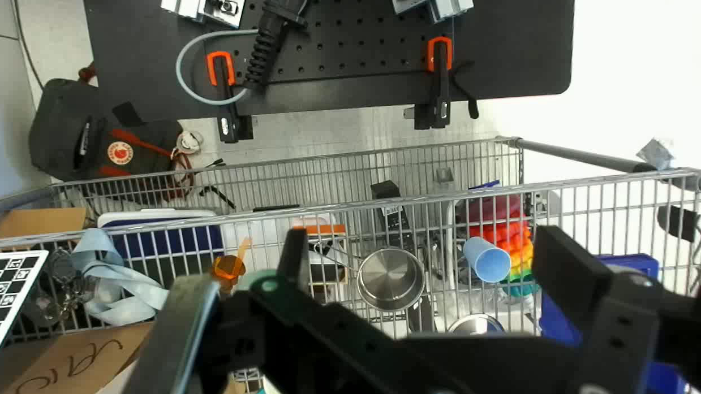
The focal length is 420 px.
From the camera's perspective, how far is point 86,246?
55.9 cm

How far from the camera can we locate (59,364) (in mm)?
535

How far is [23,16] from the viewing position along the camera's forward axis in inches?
45.16

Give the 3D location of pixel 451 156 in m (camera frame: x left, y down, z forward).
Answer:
(-0.317, -0.127, 1.309)

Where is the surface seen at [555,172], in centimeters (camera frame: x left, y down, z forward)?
(-66.2, -8.1, 134.5)

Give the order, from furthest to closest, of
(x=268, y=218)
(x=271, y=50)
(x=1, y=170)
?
(x=1, y=170) → (x=268, y=218) → (x=271, y=50)

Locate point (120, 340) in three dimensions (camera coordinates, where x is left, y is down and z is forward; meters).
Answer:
(0.320, 0.200, 0.576)

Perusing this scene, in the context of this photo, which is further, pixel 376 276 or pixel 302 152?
pixel 302 152

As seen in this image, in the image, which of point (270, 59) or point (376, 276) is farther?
point (376, 276)

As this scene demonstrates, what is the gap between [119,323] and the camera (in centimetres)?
60.2

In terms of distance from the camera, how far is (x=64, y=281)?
0.594 metres

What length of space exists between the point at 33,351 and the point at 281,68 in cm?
51.4

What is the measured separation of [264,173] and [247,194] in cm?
8.9

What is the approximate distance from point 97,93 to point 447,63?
1018 millimetres

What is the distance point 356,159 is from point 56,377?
3.091ft

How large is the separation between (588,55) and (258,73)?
3.872ft

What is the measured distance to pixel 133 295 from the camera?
62.5cm

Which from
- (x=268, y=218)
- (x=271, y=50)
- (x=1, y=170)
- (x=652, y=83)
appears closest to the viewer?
(x=271, y=50)

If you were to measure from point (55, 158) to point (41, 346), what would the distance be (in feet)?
2.220

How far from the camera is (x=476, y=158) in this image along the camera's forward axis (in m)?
1.288

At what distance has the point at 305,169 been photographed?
52.08 inches

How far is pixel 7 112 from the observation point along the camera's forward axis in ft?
3.552
